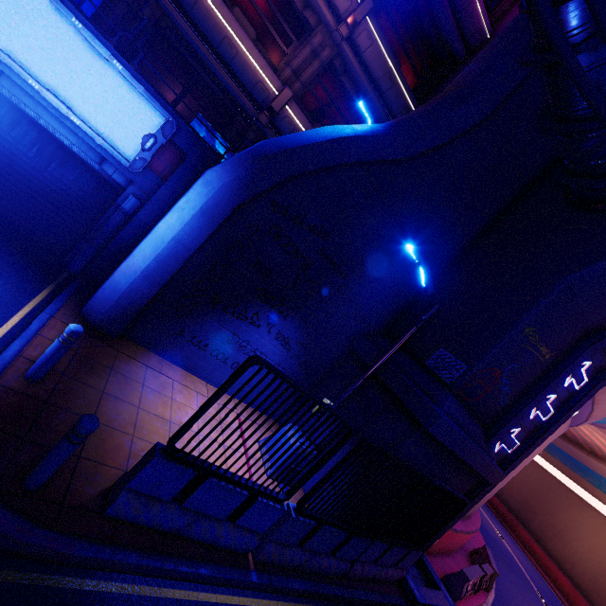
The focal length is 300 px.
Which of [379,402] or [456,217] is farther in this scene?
[456,217]

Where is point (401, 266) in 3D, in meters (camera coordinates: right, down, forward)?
(2.94, -1.09, 9.09)

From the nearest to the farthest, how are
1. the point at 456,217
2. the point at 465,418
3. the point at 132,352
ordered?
1. the point at 132,352
2. the point at 465,418
3. the point at 456,217

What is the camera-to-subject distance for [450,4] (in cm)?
1338

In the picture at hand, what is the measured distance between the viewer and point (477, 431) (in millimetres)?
8133

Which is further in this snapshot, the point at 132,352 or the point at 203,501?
the point at 132,352

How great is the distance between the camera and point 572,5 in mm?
5086

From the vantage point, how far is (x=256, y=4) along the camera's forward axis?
1180 centimetres

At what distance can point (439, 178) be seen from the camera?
27.3ft

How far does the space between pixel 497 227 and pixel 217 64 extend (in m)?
11.6

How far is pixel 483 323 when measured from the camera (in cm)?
781

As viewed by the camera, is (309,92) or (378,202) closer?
(378,202)

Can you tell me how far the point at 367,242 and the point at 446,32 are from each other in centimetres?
1321

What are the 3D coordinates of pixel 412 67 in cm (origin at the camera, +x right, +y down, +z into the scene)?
(530, -1139, 1467)

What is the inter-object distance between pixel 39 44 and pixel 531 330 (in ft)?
40.4

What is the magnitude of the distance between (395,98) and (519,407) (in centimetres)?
1351

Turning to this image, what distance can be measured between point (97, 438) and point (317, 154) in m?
6.73

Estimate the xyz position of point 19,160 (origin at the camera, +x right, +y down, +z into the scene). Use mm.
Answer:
(-6775, -3404, 7238)

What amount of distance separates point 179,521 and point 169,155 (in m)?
7.80

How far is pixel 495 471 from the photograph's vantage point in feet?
27.1

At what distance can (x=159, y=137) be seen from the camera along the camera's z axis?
699cm

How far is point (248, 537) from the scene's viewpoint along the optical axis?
4.93 meters

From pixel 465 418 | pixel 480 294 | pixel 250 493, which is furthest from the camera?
pixel 480 294
